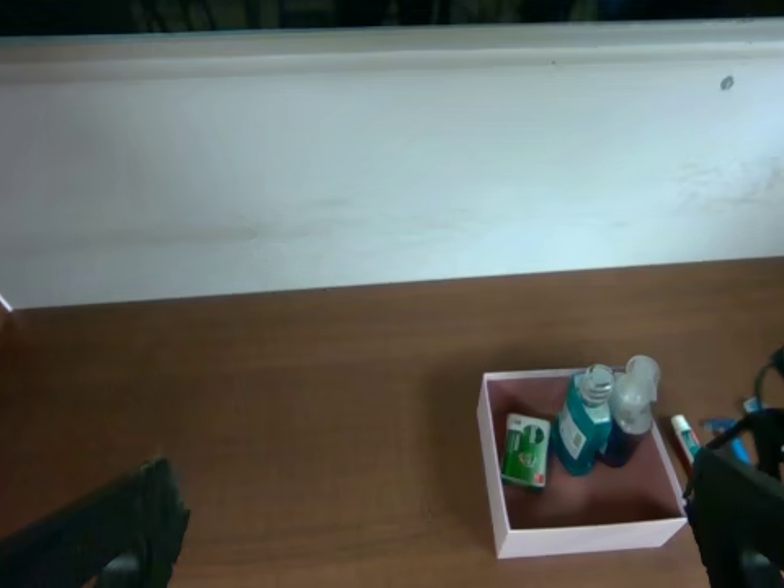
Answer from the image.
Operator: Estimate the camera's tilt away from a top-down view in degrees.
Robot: Approx. 43 deg.
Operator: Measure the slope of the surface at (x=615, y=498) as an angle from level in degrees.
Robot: Approx. 1 deg.
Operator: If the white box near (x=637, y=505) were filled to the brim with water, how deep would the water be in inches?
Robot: Approx. 3.6 inches.
